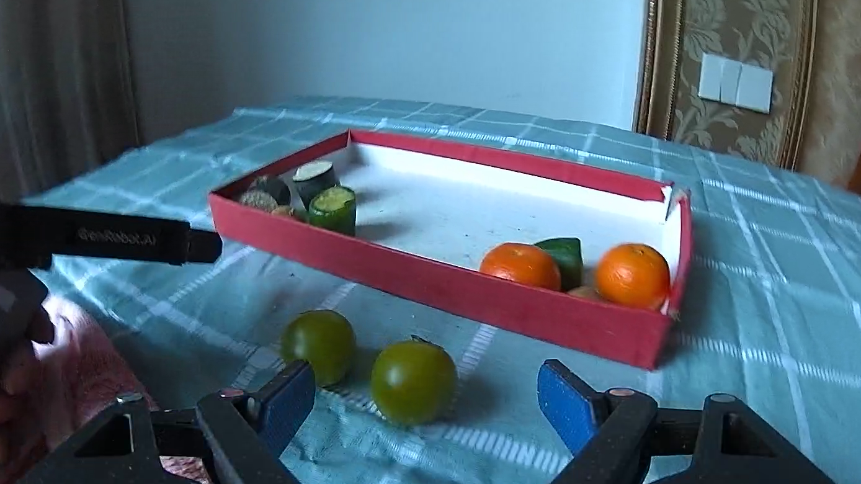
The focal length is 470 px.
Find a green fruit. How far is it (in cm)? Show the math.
Location: (319, 337)
Edges: (290, 322), (351, 366)
Size in pixels = √((351 − 290)² + (366 − 322)²) = 75 px
True size ≈ 3.3 cm
Distance from the camera = focal length × true size / size in pixels = 470 × 3.3 / 75 = 20.7 cm
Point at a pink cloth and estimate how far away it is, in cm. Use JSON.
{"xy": [85, 371], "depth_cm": 17.4}
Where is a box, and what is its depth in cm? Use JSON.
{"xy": [433, 203], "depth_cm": 36.7}
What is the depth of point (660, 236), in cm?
32.4
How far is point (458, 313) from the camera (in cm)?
24.5
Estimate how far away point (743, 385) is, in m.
0.192
